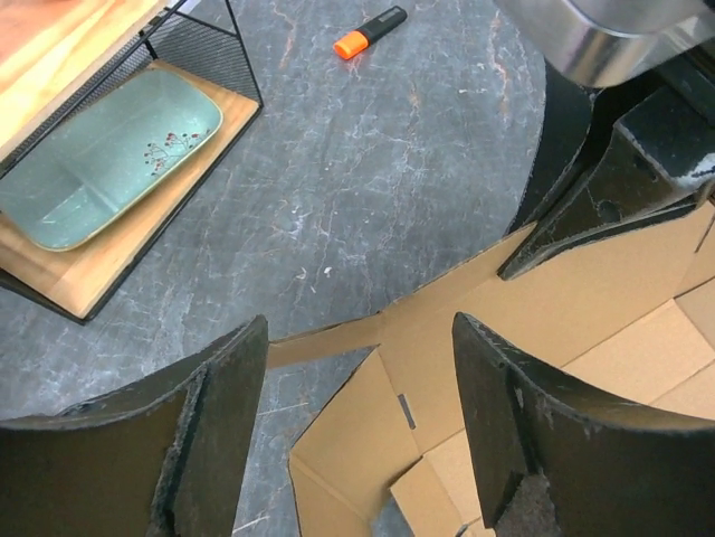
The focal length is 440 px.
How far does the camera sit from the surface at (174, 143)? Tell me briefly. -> 453 mm from the camera.
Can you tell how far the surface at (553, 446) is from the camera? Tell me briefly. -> The depth is 71 mm.
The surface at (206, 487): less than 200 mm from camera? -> Yep.
